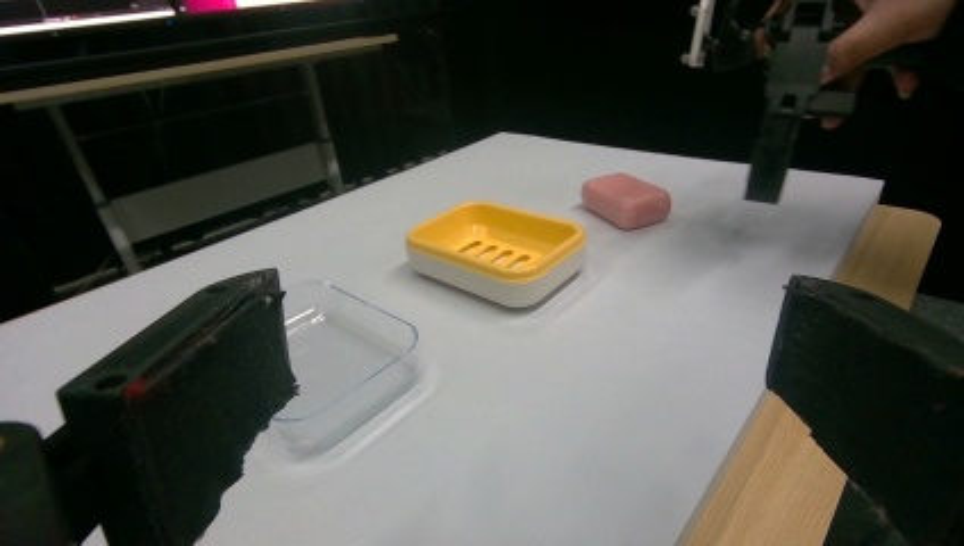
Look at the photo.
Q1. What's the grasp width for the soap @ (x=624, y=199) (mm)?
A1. 81

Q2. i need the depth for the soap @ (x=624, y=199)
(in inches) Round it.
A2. 18

